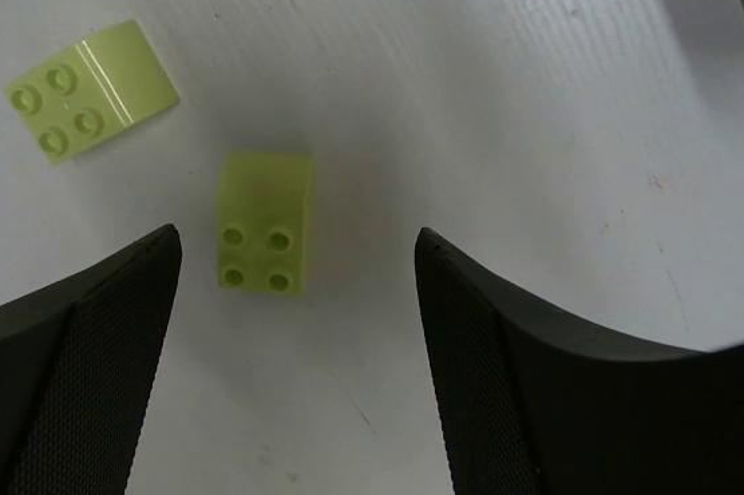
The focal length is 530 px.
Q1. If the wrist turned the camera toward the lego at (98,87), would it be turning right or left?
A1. Left.

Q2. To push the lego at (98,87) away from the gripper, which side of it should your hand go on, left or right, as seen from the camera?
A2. Right.

